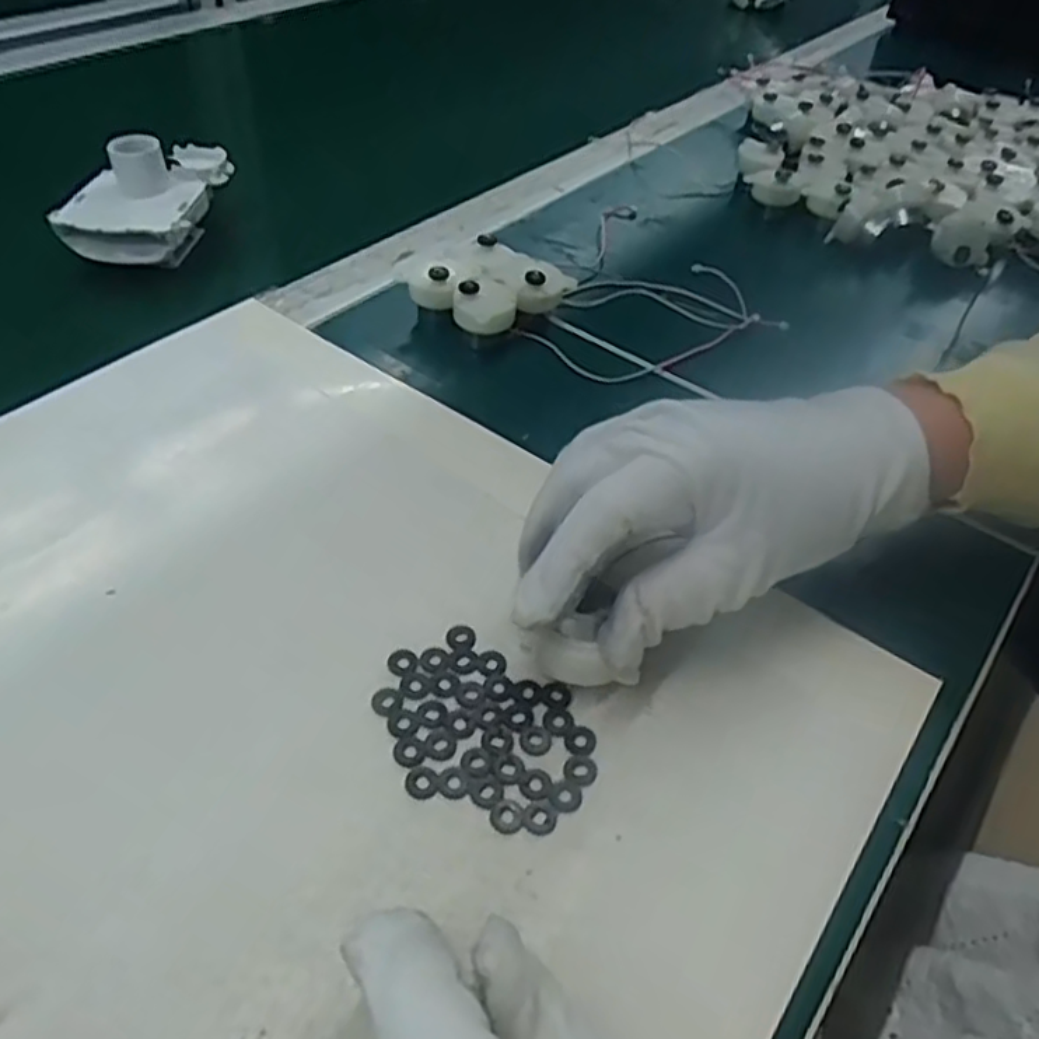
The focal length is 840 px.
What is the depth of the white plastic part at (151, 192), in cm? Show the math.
Edge pixels: (47, 219), (233, 165)
Physical size ≈ 11.0 cm
Apparent size = √((233 − 47)² + (219 − 165)²) = 194 px
Distance from the camera = focal length × physical size / apparent size = 840 × 11.0 / 194 = 47.6 cm
